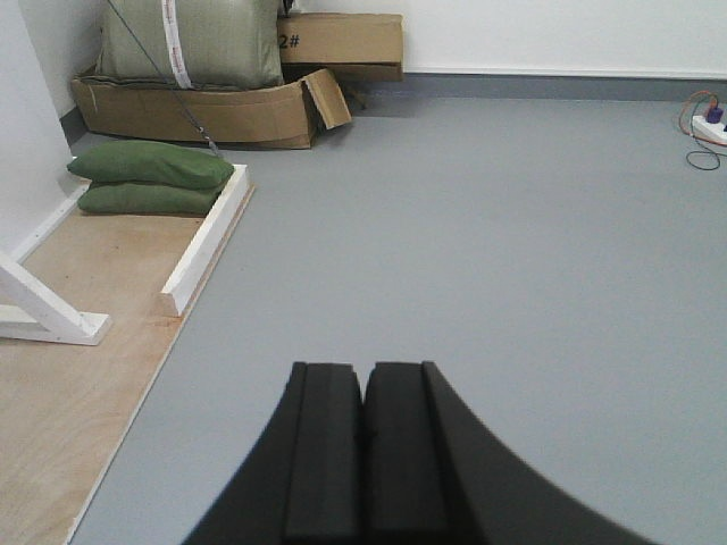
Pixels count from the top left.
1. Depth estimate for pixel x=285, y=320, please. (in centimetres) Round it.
146 centimetres
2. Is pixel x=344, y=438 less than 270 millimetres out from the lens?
yes
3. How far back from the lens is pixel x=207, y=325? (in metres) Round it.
1.45 metres
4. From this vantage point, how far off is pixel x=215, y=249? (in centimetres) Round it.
168 centimetres
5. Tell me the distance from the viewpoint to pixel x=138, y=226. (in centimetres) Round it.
180 centimetres
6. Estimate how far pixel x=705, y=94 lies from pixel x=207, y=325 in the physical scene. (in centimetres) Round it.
233 centimetres
